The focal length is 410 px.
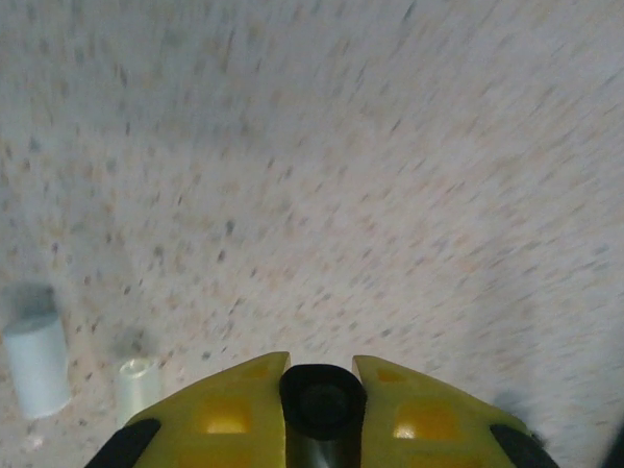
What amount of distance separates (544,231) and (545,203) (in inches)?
0.50

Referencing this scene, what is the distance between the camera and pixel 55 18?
0.13 metres

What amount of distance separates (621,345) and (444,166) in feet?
0.45

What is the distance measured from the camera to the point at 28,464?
154 mm

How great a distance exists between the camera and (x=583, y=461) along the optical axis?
0.695 feet

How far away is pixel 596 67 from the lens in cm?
16.7

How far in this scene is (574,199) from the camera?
0.18 meters

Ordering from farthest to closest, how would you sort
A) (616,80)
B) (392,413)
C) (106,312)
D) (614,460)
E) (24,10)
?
1. (614,460)
2. (616,80)
3. (106,312)
4. (24,10)
5. (392,413)

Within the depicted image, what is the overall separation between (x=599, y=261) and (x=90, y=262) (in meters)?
0.22

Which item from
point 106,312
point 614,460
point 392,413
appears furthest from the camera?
point 614,460

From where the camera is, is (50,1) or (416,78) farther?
(416,78)

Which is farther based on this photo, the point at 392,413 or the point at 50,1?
the point at 50,1

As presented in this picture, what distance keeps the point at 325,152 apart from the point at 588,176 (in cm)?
12.1

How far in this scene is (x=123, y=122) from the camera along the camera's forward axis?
0.14 m

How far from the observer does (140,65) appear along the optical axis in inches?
5.26

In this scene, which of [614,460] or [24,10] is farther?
[614,460]

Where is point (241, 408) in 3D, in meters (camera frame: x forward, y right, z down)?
(0.070, -0.012, 0.030)

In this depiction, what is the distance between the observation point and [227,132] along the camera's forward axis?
0.471 ft

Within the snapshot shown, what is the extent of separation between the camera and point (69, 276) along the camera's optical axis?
0.468ft

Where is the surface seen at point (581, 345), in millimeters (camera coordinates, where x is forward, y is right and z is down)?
(196, 132, 55)

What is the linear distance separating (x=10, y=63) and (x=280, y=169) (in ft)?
0.30

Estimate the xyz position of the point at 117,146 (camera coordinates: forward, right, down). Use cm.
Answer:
(13.7, -6.6, -3.0)

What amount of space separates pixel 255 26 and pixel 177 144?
0.05 m
